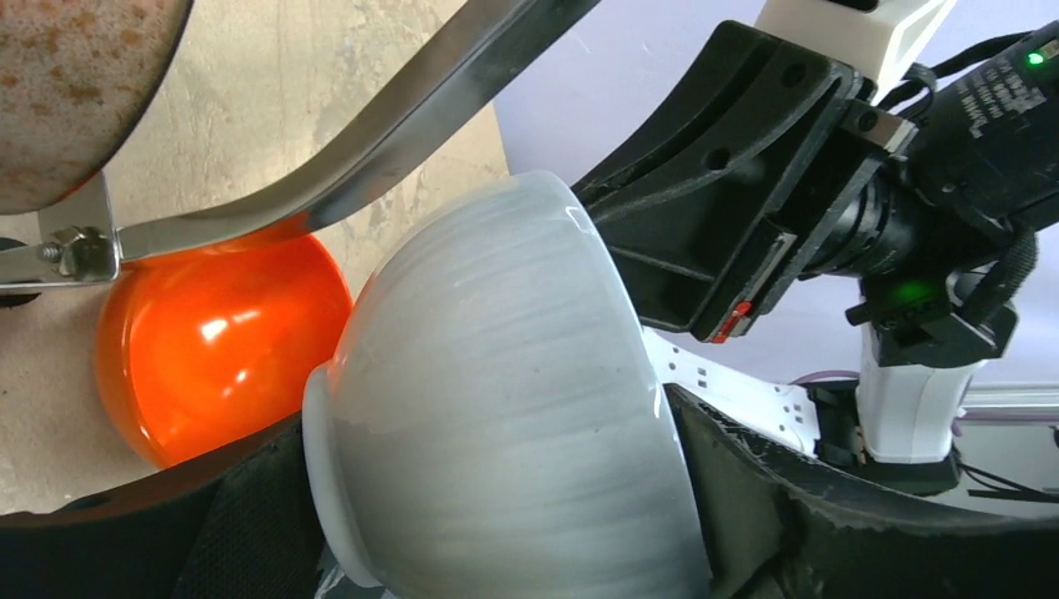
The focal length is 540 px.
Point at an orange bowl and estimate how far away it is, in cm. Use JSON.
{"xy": [222, 325], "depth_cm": 22.4}
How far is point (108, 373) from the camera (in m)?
0.169
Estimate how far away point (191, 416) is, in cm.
20.2
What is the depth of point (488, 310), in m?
0.094
